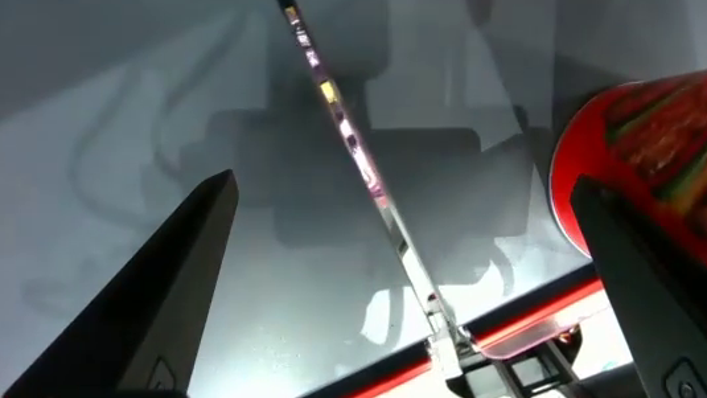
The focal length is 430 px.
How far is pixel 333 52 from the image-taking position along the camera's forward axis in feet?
0.492

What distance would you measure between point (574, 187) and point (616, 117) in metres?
0.025

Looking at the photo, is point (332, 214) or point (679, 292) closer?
point (679, 292)

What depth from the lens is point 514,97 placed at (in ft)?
0.498

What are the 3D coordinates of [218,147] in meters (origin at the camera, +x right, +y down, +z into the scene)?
(-0.046, -0.018, 0.153)

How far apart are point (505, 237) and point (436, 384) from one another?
0.064 metres

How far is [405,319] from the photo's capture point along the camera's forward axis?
161 mm

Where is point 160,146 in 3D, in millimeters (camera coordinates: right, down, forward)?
(-66, -18, 153)

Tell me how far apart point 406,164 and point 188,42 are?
8.5 centimetres

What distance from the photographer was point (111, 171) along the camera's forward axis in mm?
154

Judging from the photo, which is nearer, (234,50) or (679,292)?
(679,292)

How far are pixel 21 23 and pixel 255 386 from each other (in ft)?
0.482

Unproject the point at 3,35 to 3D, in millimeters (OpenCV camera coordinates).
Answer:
(-114, -53, 148)

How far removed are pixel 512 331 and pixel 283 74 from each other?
0.411 feet

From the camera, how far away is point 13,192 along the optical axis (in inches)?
6.06

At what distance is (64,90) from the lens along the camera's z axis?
0.150 m

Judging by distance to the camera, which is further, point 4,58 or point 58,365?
point 4,58

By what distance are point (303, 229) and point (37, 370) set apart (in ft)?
0.303

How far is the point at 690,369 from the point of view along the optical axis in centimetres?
7.7

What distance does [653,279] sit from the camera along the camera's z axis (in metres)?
0.087

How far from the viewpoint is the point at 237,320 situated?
0.524 ft
